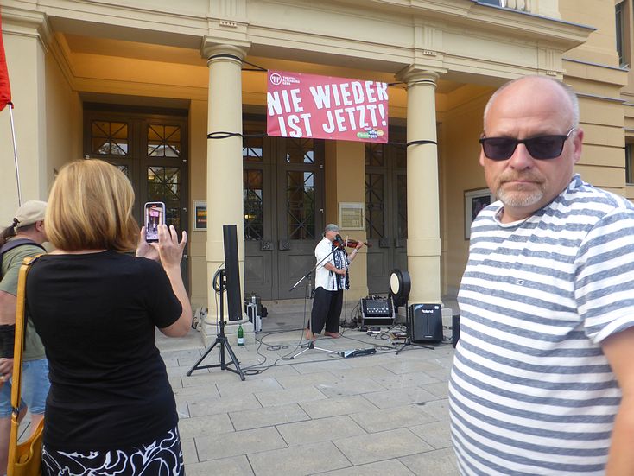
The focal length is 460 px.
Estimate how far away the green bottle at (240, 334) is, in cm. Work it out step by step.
Edge pixels: (240, 324), (241, 346)
Real span across the line of sight ~ 30.1 cm
Apparent span = sqrt((241 - 240)**2 + (346 - 324)**2) = 22 px
Depth = focal length * real span / apparent span = 460 * 30.1 / 22 = 629.4 cm
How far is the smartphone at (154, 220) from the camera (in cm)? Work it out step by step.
Edge pixels: (154, 201), (154, 242)
Real span across the line of sight ~ 15.1 cm
Apparent span = 242 - 201 = 41 px
Depth = focal length * real span / apparent span = 460 * 15.1 / 41 = 169.4 cm
